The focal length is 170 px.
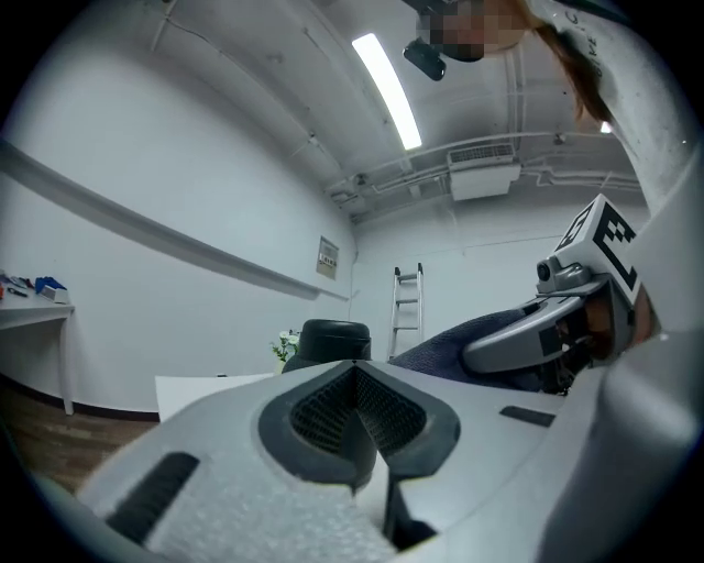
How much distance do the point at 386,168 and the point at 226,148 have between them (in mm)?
2129

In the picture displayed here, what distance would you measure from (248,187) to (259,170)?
0.284 meters

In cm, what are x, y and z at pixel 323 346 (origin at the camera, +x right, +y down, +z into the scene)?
(-3.0, 7.5, 17.7)

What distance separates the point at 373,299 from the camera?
2.654 metres

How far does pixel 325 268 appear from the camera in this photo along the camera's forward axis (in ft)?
7.748

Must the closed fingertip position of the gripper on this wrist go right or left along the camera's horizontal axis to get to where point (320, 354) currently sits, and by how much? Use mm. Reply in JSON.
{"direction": "left", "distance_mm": 42}

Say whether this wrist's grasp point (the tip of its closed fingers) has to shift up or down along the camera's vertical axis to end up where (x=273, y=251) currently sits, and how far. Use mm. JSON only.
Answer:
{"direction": "up", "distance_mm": 356}

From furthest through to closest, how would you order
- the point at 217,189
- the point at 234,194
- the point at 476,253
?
the point at 476,253 > the point at 234,194 > the point at 217,189

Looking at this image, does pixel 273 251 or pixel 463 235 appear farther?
pixel 463 235

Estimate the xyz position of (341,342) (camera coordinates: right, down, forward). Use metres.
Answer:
(-0.010, 0.069, 0.175)

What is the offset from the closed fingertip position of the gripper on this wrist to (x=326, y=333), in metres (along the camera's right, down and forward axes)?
(-0.036, 0.008, 0.073)

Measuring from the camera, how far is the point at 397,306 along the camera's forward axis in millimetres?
2380

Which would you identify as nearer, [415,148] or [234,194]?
[234,194]

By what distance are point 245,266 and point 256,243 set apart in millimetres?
254

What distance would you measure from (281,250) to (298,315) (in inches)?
32.46

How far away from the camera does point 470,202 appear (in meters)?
2.236

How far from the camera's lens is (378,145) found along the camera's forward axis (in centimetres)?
186.8

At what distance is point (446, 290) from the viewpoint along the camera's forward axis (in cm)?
213.3

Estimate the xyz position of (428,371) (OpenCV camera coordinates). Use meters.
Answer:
(0.061, 0.071, 0.113)

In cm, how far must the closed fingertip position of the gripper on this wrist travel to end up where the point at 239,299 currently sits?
166.1

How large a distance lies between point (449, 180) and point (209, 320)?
3565 millimetres

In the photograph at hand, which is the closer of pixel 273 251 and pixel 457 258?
pixel 273 251

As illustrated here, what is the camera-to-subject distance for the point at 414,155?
5.649ft

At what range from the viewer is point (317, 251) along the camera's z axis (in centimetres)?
225.7

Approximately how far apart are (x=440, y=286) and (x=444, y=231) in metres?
0.899

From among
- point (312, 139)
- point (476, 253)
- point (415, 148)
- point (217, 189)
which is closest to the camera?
point (217, 189)

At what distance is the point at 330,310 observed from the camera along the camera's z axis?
8.085 feet
